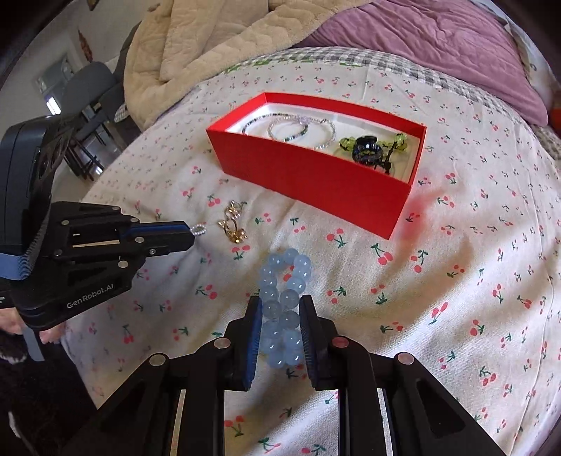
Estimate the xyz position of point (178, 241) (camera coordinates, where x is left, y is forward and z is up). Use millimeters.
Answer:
(77, 150, 4)

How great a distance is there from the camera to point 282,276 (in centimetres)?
15.0

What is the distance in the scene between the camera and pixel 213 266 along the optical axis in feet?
0.538

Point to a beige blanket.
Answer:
(210, 38)

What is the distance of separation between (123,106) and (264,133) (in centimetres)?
112.5

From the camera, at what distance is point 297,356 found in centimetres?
12.0

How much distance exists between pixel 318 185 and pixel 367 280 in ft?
0.247

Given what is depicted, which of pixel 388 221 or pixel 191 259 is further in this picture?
pixel 191 259

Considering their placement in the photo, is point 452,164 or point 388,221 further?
point 452,164

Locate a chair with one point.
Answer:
(91, 91)

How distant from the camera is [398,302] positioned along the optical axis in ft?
0.386

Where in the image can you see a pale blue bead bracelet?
(284, 294)

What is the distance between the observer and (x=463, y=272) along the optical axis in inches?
4.21

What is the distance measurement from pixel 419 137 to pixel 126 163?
471 mm

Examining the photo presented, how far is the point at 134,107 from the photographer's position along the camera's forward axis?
511 millimetres

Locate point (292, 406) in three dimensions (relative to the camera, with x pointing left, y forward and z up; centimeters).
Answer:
(-0.6, 9.5, -8.8)

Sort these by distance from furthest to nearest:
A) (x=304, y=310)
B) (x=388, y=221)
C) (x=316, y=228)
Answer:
1. (x=316, y=228)
2. (x=388, y=221)
3. (x=304, y=310)

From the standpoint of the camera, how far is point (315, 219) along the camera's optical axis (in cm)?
16.8

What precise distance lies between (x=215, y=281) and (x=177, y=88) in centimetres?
58.3

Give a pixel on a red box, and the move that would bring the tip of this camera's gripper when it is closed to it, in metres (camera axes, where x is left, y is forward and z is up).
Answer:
(315,175), offset (-0.023, 0.013, 0.086)

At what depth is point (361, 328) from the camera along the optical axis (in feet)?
0.379
